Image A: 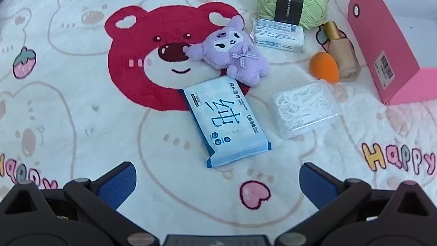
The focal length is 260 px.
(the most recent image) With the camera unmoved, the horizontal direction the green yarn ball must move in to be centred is left.
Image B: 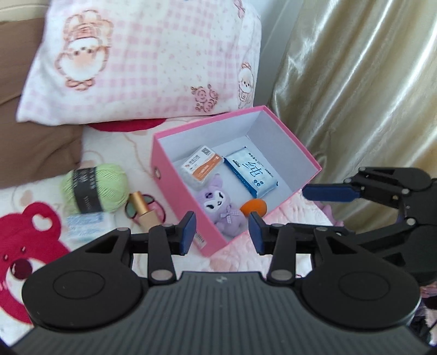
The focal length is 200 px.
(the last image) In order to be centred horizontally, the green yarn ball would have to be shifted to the right.
